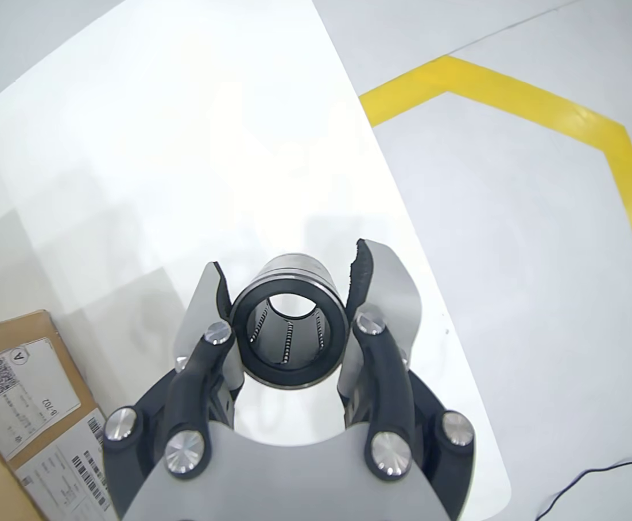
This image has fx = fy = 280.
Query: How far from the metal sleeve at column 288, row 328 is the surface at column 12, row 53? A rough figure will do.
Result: about 1529 millimetres
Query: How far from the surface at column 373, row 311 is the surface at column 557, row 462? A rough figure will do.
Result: about 1264 millimetres
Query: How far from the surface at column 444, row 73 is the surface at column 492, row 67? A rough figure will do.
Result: about 138 millimetres
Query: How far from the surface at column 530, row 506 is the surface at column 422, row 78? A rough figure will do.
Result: about 1437 millimetres
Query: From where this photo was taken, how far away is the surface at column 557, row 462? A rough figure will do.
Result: about 843 millimetres
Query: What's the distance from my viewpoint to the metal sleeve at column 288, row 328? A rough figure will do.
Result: about 133 millimetres
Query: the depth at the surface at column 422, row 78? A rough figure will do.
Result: about 781 millimetres
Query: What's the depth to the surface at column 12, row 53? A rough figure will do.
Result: about 821 millimetres
